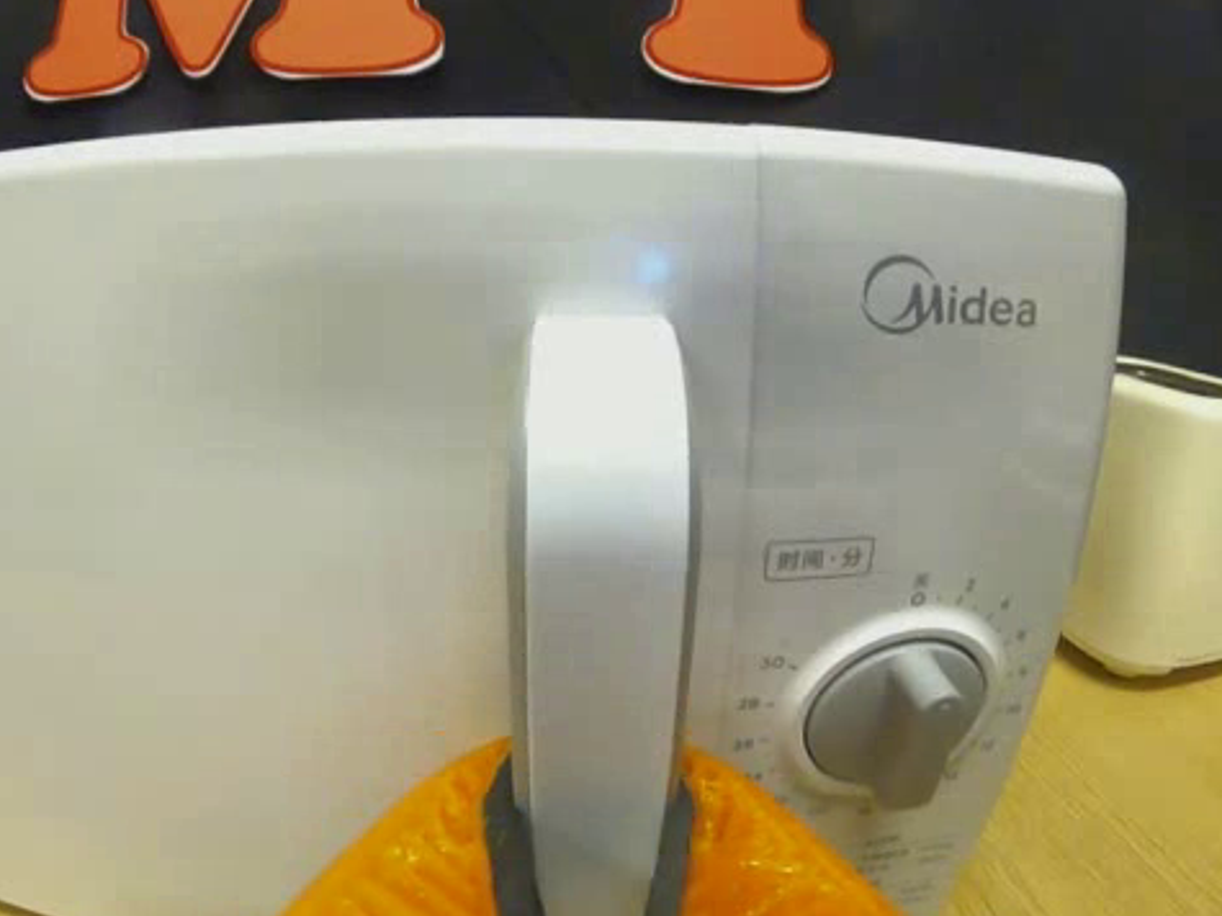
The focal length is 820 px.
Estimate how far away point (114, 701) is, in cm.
13.4
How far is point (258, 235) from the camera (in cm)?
11.5
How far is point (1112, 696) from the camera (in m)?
0.321
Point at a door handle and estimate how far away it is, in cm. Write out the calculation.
Position in the image: (603, 593)
Edge pixels: (510, 652), (685, 652)
Apparent span = 685 - 510 = 175 px
Real span ≈ 2.3 cm
Depth = focal length · real span / apparent span = 820 · 2.3 / 175 = 10.8 cm
